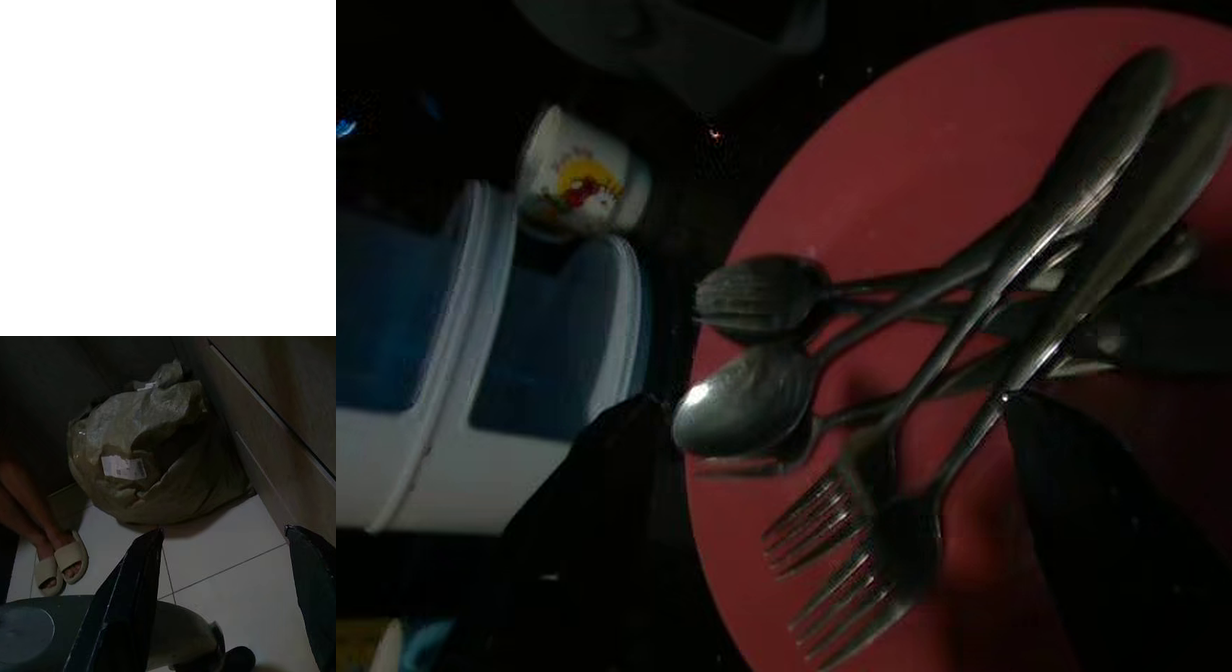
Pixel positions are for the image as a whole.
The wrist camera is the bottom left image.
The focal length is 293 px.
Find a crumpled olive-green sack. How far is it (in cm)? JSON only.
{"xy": [152, 448], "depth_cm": 81.4}
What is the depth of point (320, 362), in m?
0.231
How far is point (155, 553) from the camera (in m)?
0.096
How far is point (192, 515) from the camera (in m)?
1.020
